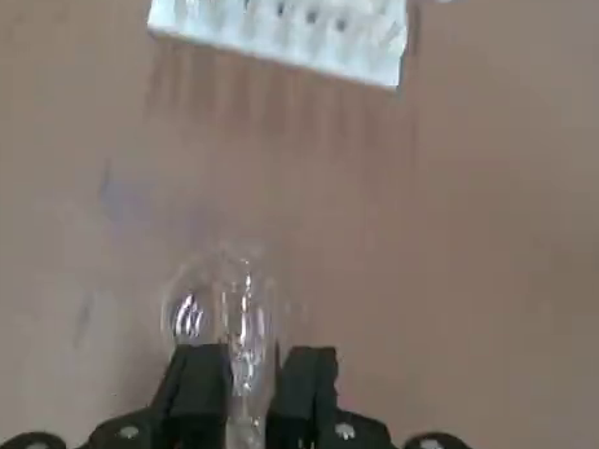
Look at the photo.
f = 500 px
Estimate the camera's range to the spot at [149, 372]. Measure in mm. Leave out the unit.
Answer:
336
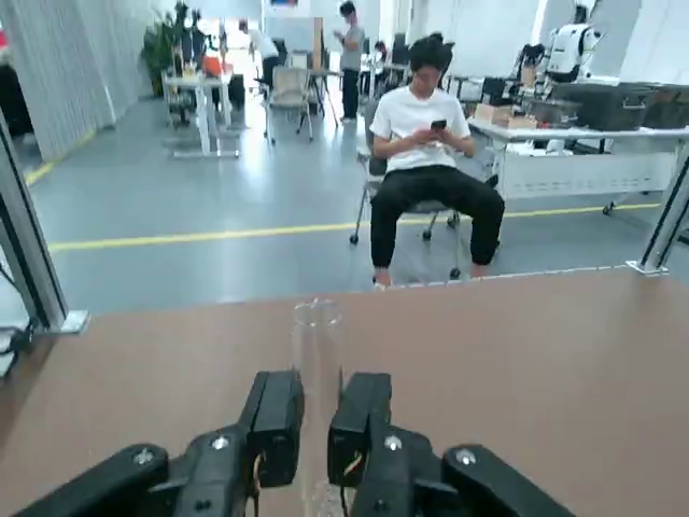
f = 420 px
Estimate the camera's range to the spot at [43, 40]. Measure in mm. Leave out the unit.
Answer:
3929
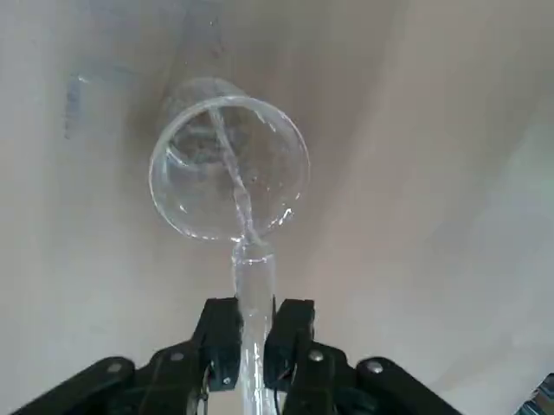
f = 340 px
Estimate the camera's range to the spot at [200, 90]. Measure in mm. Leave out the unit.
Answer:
229
